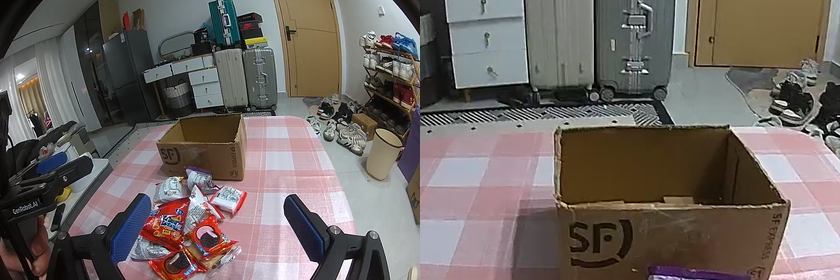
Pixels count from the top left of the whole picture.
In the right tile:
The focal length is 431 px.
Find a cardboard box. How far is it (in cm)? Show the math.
Position in the image: (669, 219)
Opposite edges: (558, 215), (788, 204)
Apparent span = √((788 − 558)² + (215 − 204)²) = 230 px
Real span ≈ 25.2 cm
Distance from the camera = focal length × real span ÷ apparent span = 431 × 25.2 ÷ 230 = 47.2 cm
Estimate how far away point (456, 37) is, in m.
2.354
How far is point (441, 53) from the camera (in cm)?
255.8
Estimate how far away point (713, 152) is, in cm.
65.5
